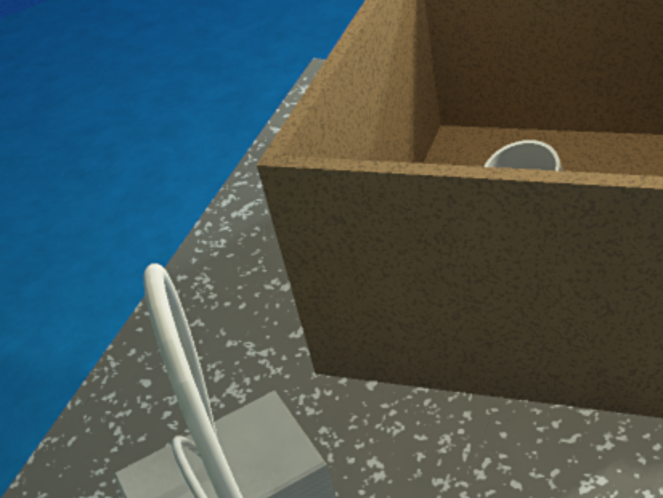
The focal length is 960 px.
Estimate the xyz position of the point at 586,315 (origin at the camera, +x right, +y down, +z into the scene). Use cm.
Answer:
(18.5, 4.8, 68.4)

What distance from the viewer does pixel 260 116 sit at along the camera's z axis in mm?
2421

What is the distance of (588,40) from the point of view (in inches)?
38.04

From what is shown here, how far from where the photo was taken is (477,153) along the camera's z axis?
104.0 cm

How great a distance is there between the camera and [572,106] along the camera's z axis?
1021 millimetres

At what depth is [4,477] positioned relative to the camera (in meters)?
1.648

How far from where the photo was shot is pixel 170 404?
838 mm

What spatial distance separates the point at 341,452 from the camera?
2.497ft

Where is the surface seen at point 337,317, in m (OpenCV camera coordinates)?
(0.005, 0.055, 0.775)

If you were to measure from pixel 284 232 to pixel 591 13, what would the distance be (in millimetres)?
425

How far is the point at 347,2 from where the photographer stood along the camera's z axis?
2.840 metres

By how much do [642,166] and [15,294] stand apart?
145.3cm

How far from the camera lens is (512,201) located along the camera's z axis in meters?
0.640

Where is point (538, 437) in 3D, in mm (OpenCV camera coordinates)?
(161, 147, 735)
